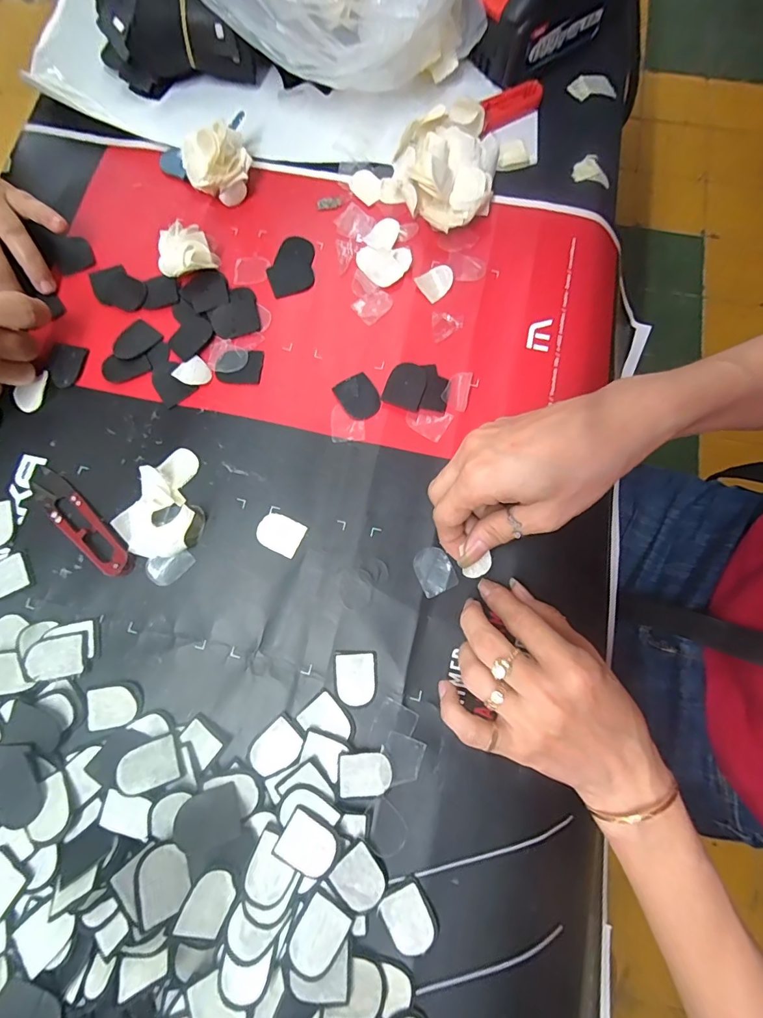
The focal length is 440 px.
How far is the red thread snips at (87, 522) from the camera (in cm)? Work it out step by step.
Opposite edges: (34, 471), (128, 572)
True size ≈ 9.4 cm
Size in the image = √((128 − 34)² + (572 − 471)²) = 138 px
Distance = focal length × true size / size in the image = 440 × 9.4 / 138 = 30.0 cm
